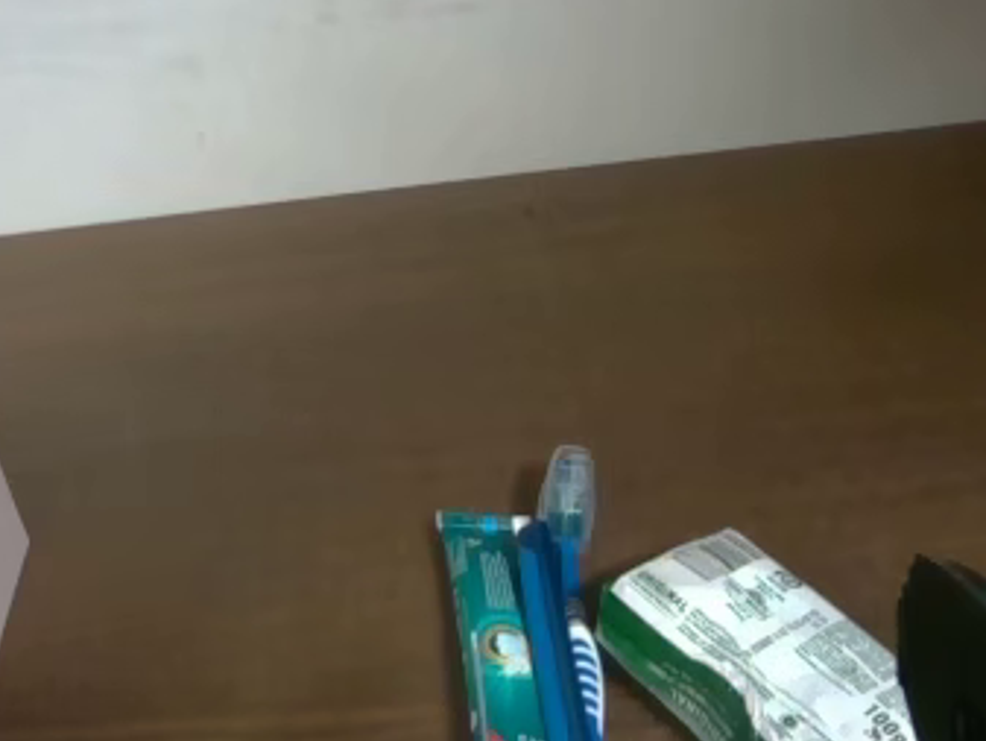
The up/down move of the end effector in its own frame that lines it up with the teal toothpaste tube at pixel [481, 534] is 14.4 cm down.
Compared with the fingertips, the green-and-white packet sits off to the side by 9.6 cm right.
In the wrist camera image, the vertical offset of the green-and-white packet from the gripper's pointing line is 12.3 cm down.
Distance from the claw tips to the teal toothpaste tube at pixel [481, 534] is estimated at 24.1 cm.
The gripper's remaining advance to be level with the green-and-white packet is 12.2 cm.
